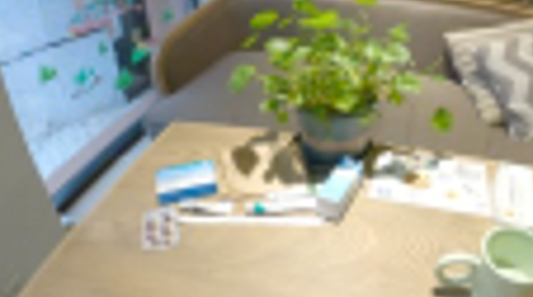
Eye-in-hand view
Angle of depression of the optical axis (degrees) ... 33
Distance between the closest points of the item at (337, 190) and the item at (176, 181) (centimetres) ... 17.9
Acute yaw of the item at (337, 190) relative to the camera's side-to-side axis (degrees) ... 60
